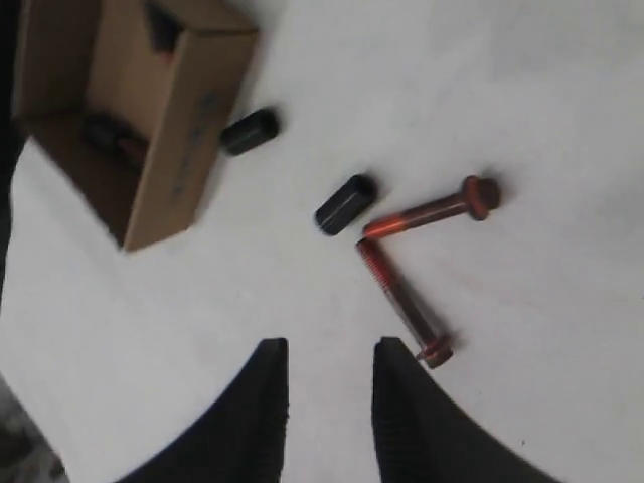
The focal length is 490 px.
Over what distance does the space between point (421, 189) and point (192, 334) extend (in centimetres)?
23.5

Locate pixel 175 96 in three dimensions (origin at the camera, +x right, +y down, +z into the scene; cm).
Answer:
(-7.9, -6.5, 25.8)

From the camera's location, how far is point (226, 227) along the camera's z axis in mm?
336

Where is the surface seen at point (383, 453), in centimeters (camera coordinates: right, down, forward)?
(1.2, 4.9, 10.5)

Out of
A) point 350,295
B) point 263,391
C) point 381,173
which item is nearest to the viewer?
point 263,391

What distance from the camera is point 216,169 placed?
0.33 meters

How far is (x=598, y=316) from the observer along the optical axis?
20.9 centimetres

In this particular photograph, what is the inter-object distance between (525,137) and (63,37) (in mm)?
305

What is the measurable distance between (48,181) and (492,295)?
0.41 meters

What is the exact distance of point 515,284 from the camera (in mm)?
227

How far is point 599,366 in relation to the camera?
0.21 meters

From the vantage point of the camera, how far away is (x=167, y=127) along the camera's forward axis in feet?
0.89

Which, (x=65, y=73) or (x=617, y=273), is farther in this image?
(x=65, y=73)

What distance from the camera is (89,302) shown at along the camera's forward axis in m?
0.47

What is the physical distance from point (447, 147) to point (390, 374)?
0.15 metres

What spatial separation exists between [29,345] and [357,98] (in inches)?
21.34

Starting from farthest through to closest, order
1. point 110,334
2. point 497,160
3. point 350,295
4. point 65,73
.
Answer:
point 110,334 > point 65,73 > point 350,295 > point 497,160

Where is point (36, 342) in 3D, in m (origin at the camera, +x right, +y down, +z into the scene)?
(-0.336, 0.141, 0.577)

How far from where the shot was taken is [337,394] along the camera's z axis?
0.31m

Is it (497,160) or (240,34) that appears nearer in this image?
(497,160)

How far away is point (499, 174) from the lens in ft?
0.72

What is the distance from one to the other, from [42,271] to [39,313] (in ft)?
0.21
